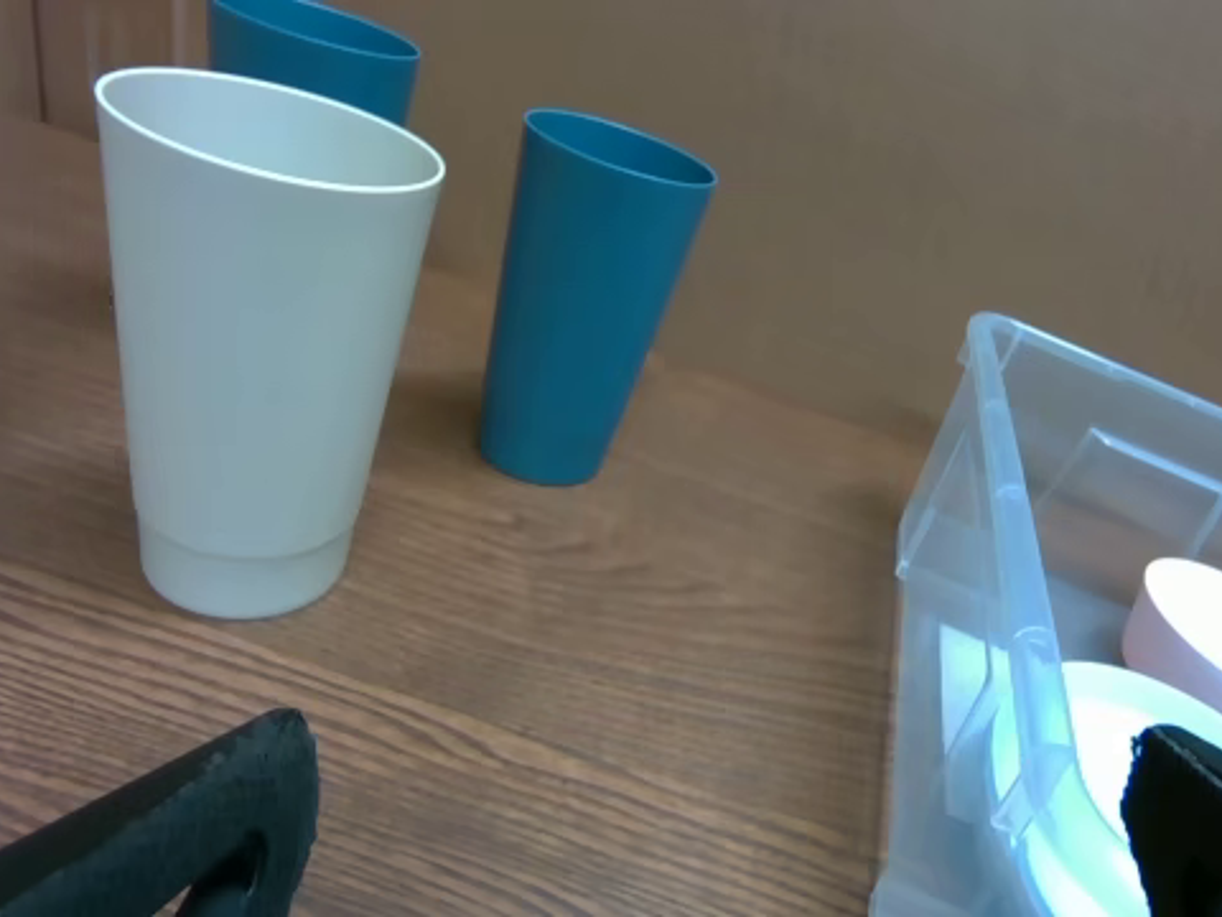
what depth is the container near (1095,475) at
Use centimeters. ~49.1 cm
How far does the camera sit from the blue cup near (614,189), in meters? ~0.337 m
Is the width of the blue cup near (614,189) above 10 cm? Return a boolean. false
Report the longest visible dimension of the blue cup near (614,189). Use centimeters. ~17.8 cm
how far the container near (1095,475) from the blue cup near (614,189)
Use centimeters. ~32.8 cm
